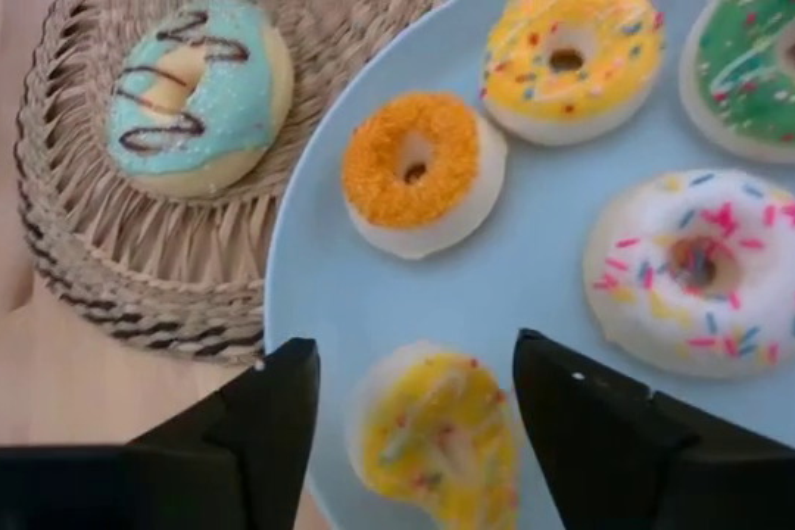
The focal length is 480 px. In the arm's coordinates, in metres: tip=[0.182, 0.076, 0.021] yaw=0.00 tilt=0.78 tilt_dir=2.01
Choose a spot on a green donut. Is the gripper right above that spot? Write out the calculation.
Green donut: pixel (760, 65)
Going straight down, the gripper lands at: (422, 350)
Gap right in the picture ≈ 0.077 m
Gap up in the picture ≈ 0.056 m
Picture right, in the arm's axes = (cos(yaw), sin(yaw)) = (cos(0.00), sin(0.00)) = (1.000, 0.000)
Picture up, in the arm's axes = (-sin(yaw), cos(yaw)) = (0.000, 1.000)
Move = gap right * picture right + gap up * picture up = 0.077 * (1.000, 0.000) + 0.056 * (0.000, 1.000) = (0.077, 0.056) m
New position = tip + move = (0.182, 0.076) + (0.077, 0.056) = (0.259, 0.132) m
Length of the move = sqrt(0.077^2 + 0.056^2) = 0.095 m
Lined up (within 0.02 m)? 0.095 >= 0.02, so no
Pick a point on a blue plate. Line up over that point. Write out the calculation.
Blue plate: pixel (364, 301)
Going straight down, the gripper lands at: (422, 350)
Gap right in the picture ≈ -0.020 m
Gap up in the picture ≈ 0.017 m
Picture right, in the arm's axes = (cos(yaw), sin(yaw)) = (cos(0.00), sin(0.00)) = (1.000, 0.000)
Picture up, in the arm's axes = (-sin(yaw), cos(yaw)) = (0.000, 1.000)
Move = gap right * picture right + gap up * picture up = -0.020 * (1.000, 0.000) + 0.017 * (0.000, 1.000) = (-0.020, 0.017) m
New position = tip + move = (0.182, 0.076) + (-0.020, 0.017) = (0.162, 0.093) m
Length of the move = sqrt((-0.020)^2 + 0.017^2) = 0.026 m
Lined up already (within 0.02 m)? 0.026 >= 0.02, so no
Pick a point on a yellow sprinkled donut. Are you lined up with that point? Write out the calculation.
Yellow sprinkled donut: pixel (573, 56)
Going straight down, the gripper lands at: (422, 350)
Gap right in the picture ≈ 0.042 m
Gap up in the picture ≈ 0.076 m
Picture right, in the arm's axes = (cos(yaw), sin(yaw)) = (cos(0.00), sin(0.00)) = (1.000, 0.000)
Picture up, in the arm's axes = (-sin(yaw), cos(yaw)) = (0.000, 1.000)
Move = gap right * picture right + gap up * picture up = 0.042 * (1.000, 0.000) + 0.076 * (0.000, 1.000) = (0.042, 0.076) m
New position = tip + move = (0.182, 0.076) + (0.042, 0.076) = (0.224, 0.152) m
Length of the move = sqrt(0.042^2 + 0.076^2) = 0.087 m
Lined up (within 0.02 m)? 0.087 >= 0.02, so no
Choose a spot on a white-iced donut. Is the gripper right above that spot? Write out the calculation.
White-iced donut: pixel (711, 270)
Going straight down, the gripper lands at: (422, 350)
Gap right in the picture ≈ 0.062 m
Gap up in the picture ≈ 0.014 m
Picture right, in the arm's axes = (cos(yaw), sin(yaw)) = (cos(0.00), sin(0.00)) = (1.000, 0.000)
Picture up, in the arm's axes = (-sin(yaw), cos(yaw)) = (0.000, 1.000)
Move = gap right * picture right + gap up * picture up = 0.062 * (1.000, 0.000) + 0.014 * (0.000, 1.000) = (0.062, 0.014) m
New position = tip + move = (0.182, 0.076) + (0.062, 0.014) = (0.244, 0.090) m
Length of the move = sqrt(0.062^2 + 0.014^2) = 0.064 m
Lined up (within 0.02 m)? 0.064 >= 0.02, so no
